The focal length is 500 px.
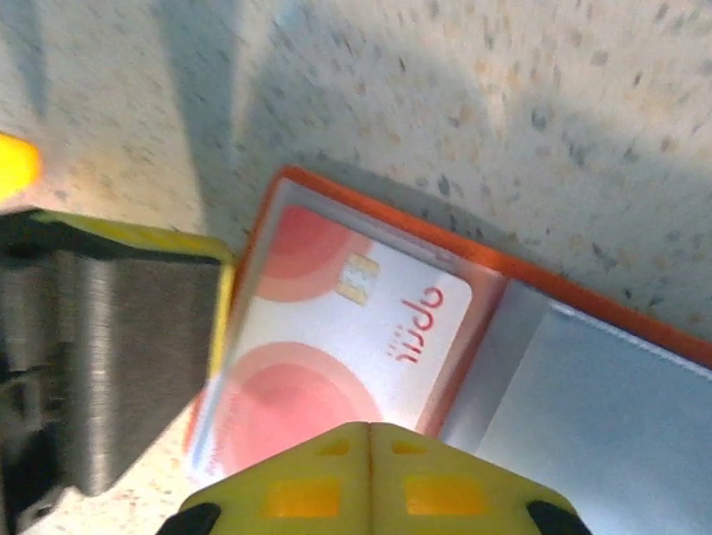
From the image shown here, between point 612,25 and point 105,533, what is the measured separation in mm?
229

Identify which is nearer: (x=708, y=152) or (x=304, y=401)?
(x=708, y=152)

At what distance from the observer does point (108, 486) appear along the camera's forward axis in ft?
0.358

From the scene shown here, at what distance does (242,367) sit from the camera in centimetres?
15.1

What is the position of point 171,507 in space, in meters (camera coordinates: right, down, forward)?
(-0.064, 0.083, 0.172)

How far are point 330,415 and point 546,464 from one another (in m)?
0.057

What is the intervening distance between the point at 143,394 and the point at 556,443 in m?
0.089

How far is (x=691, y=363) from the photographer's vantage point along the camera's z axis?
0.309 ft

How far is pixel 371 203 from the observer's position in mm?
130

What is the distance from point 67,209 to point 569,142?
18.1 cm

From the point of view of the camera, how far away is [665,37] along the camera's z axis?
10.2 cm

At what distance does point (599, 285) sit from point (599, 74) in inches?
1.84

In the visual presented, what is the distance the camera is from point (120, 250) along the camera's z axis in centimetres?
9.3

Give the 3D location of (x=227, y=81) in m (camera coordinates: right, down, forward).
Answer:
(-0.040, -0.058, 0.156)

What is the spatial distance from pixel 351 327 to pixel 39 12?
18.6cm

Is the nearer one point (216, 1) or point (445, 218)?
point (445, 218)

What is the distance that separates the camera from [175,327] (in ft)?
0.361

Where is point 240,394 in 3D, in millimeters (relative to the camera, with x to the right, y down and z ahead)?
(-35, 39, 152)

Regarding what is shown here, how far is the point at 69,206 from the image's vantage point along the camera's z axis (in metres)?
0.193

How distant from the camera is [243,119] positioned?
153 mm

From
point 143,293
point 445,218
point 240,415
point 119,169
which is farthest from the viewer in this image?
point 119,169

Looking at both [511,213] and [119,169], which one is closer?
[511,213]

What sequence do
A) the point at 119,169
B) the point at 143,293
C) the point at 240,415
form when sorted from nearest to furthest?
the point at 143,293
the point at 240,415
the point at 119,169
